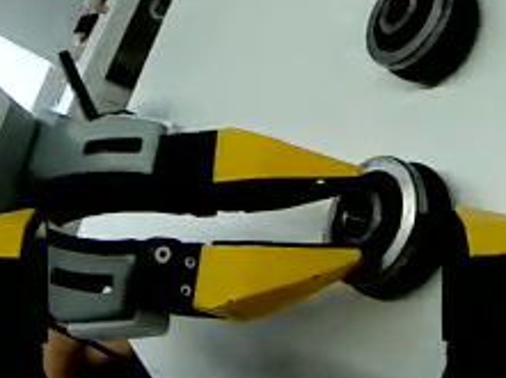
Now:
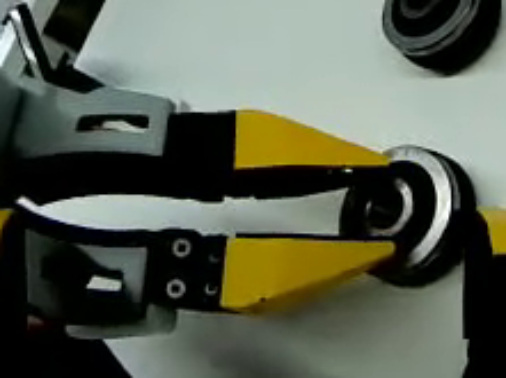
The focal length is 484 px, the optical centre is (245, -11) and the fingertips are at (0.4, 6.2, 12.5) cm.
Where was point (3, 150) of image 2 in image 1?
[21, 173]
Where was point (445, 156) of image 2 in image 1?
[420, 165]
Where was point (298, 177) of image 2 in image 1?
[278, 189]
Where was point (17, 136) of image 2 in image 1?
[32, 160]
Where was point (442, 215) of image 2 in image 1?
[407, 221]
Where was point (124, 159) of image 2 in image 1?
[122, 177]
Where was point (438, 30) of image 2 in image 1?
[411, 42]
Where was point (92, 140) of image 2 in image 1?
[96, 162]
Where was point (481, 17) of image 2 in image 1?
[454, 25]
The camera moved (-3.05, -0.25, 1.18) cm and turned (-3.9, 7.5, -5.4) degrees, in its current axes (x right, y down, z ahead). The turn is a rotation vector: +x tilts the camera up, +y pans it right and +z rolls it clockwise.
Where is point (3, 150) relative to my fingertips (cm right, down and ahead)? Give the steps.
Same point in image 1: (21, 173)
Lens distortion: too large to triangulate
Estimated depth ≈ 13.9 cm
Right of the camera ≈ -8.0 cm
Down from the camera ≈ 5.3 cm
Offset = (right, down, depth) - fingertips = (-8.0, 5.3, 13.9) - (0.4, 6.2, 12.5) = (-8.4, -0.9, 1.4) cm
Is that point where the fingertips would close? no
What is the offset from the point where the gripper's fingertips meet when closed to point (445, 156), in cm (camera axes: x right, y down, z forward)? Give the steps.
Same point in image 1: (420, 165)
Lens distortion: large, but it has little effect on this depth
Without the rotation = (420, 165) rotated by (3.9, -7.5, 5.4) degrees = (334, 135)
Disparity in x = 334 - 445 = -111 px
Pixels from centre = 334 - 245 = 89 px
Depth = (focal length · move right - pixels from centre · move ahead) / disparity = (484 · (-3.05) - 89 · 1.18) / (-111) = (-1476.2 - 105.02) / (-111) = -1581.22 / (-111) = 14.2 cm
Right of the camera ≈ 6.5 cm
Down from the camera ≈ 5.5 cm
Offset = (right, down, depth) - fingertips = (6.5, 5.5, 14.2) - (0.4, 6.2, 12.5) = (6.1, -0.7, 1.7) cm
Is that point where the fingertips would close? no
